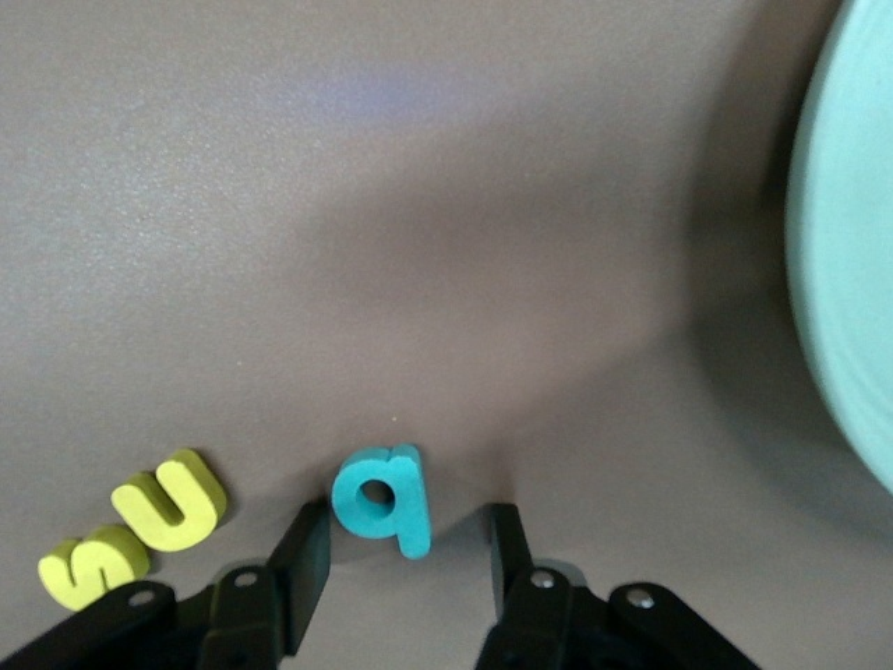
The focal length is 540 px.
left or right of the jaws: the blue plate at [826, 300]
right
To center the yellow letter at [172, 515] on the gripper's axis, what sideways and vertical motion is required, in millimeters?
left by 65 and up by 13
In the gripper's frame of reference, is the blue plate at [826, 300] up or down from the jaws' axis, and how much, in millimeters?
up by 73
